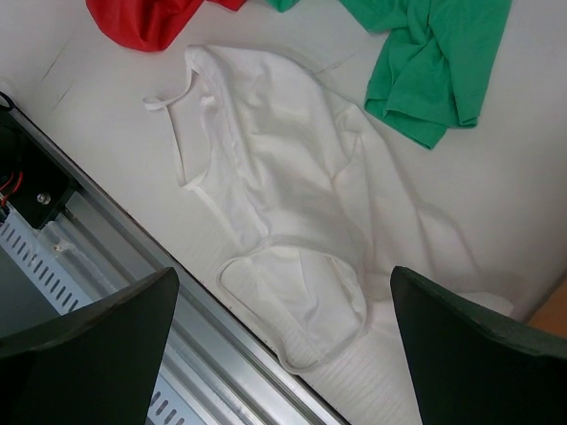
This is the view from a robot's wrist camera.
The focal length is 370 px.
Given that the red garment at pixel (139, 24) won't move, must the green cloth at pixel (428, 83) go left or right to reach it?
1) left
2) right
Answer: 1)
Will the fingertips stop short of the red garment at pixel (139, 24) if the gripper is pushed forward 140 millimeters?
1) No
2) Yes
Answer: 2)
